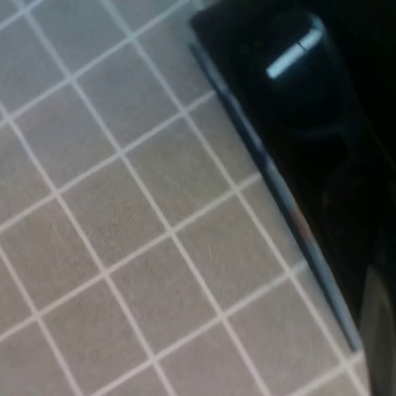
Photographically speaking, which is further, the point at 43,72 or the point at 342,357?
the point at 43,72

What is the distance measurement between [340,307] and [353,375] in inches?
1.23

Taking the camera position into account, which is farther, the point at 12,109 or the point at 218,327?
the point at 12,109

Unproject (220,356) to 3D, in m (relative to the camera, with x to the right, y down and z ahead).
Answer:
(0.011, 0.077, 0.242)

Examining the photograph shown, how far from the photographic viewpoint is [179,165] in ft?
0.84

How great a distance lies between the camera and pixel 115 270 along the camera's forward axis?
0.829 ft

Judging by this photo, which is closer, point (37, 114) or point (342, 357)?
point (342, 357)

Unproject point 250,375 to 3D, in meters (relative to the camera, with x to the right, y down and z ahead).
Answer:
(0.025, 0.085, 0.239)

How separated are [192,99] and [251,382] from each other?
0.14m

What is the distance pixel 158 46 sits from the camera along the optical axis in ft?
0.88

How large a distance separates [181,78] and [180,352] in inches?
5.49

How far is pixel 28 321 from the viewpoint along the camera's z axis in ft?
0.83

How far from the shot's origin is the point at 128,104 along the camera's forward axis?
0.26 metres

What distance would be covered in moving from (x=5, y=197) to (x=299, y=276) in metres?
0.15

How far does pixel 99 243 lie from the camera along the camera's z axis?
256mm

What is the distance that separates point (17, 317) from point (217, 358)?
0.10 metres

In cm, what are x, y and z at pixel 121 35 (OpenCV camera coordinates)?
(-4.0, -8.6, 27.0)

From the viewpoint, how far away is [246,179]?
0.829ft

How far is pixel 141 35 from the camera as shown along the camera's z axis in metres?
0.27

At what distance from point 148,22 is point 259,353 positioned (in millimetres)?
179

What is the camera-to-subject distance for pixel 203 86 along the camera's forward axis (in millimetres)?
262
